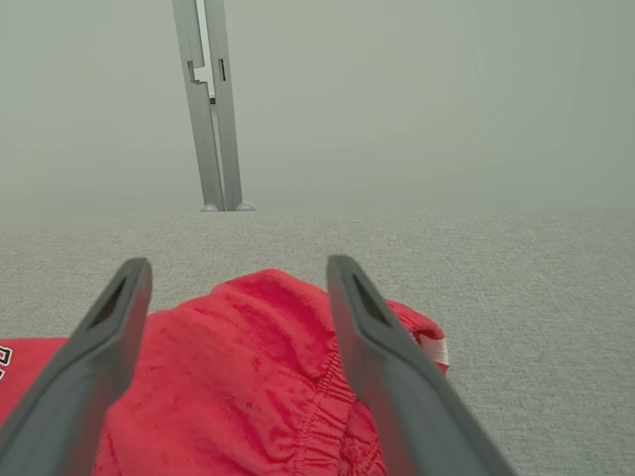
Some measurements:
Let me know whether point (537,256) is farther from the camera than 20 cm.
(A) Yes
(B) No
Answer:
(A)
Say which is more distant from the camera: point (195,182) or point (298,28).
(A) point (195,182)
(B) point (298,28)
Answer:
(A)
Taking depth into account, what's the distance between point (618,186) and point (15,105)?
(A) 169 cm
(B) 106 cm
Answer:
(B)
Find the distance between point (15,105) and the camera.
(A) 103 cm
(B) 73 cm
Answer:
(B)
How far do you reckon point (188,243) is from point (298,28)?
(A) 74 cm
(B) 26 cm
(C) 44 cm
(D) 16 cm
Answer:
(C)
